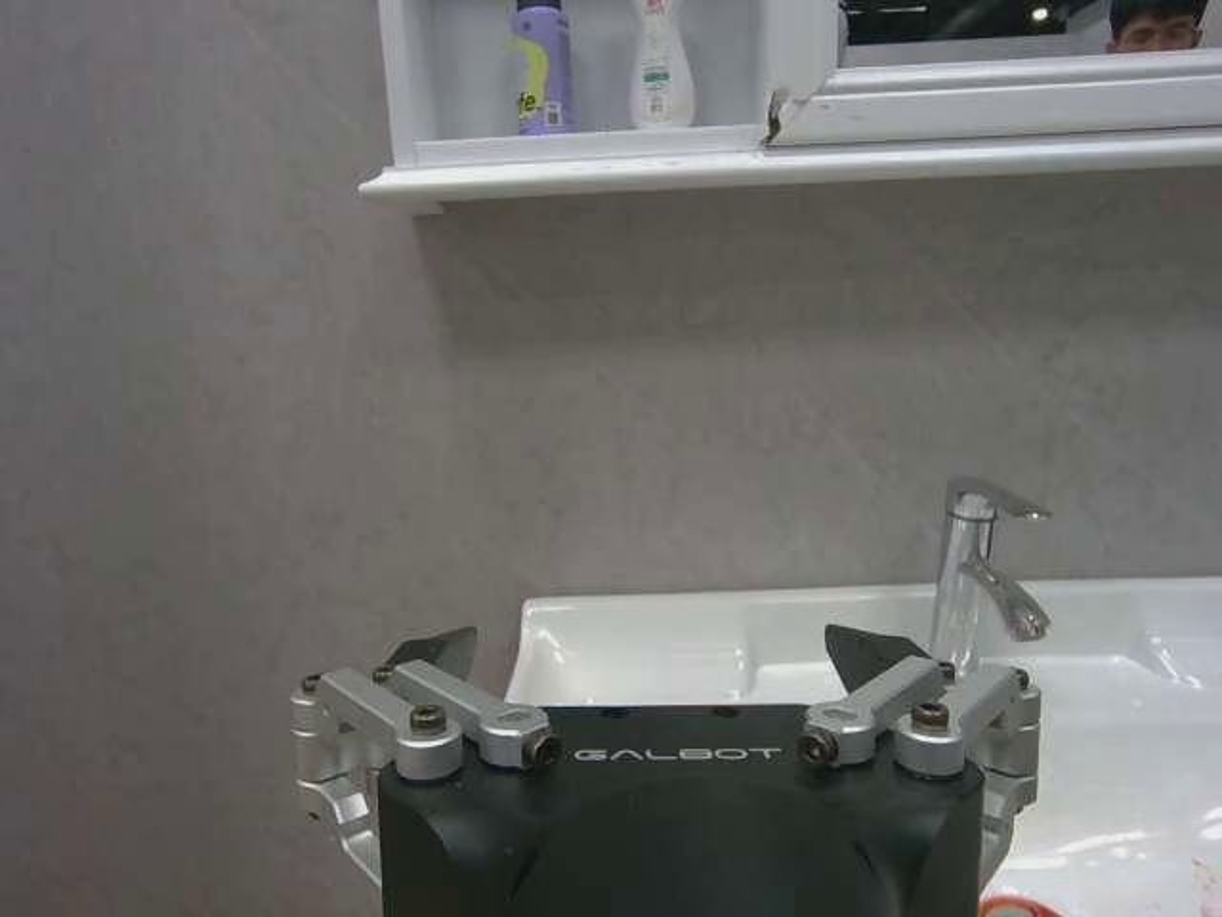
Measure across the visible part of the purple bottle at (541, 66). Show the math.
Physical size ≈ 3.9 cm
Edges: (519, 68), (570, 65)
Size in the image = √((570 − 519)² + (68 − 65)²) = 51 px
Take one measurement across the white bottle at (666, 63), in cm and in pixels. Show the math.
Physical size ≈ 3.7 cm
Edges: (636, 63), (688, 63)
Size in the image = 688 − 636 = 52 px
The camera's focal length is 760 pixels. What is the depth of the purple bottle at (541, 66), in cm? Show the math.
Depth = focal length × physical size / size in the image = 760 × 3.9 / 51 = 58.1 cm
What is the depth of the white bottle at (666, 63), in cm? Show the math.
Depth = focal length × physical size / size in the image = 760 × 3.7 / 52 = 54.1 cm
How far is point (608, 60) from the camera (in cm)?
61.5
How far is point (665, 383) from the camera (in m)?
0.675
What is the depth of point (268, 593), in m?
0.740
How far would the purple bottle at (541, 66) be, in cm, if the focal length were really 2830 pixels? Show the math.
Depth = focal length × physical size / size in the image = 2830 × 3.9 / 51 = 216.4 cm
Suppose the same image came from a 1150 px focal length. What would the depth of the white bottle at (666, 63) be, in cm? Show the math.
Depth = focal length × physical size / size in the image = 1150 × 3.7 / 52 = 81.8 cm
